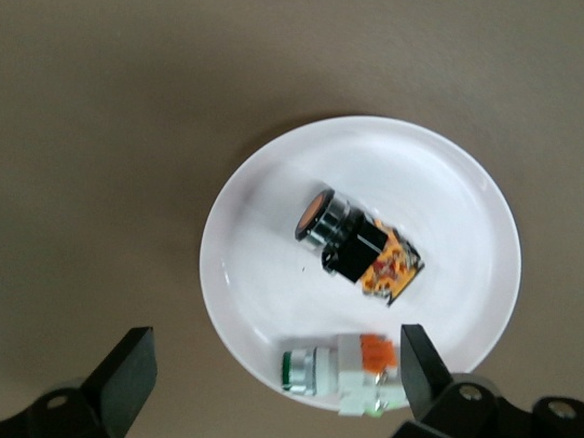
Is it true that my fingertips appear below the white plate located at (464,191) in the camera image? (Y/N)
Y
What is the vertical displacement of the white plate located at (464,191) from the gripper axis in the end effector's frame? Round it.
up 4cm
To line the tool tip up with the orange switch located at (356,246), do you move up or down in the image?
up
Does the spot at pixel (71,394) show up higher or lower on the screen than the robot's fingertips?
lower
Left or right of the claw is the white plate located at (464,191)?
right
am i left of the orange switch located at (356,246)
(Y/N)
Y
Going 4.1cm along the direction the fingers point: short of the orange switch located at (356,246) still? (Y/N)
Y
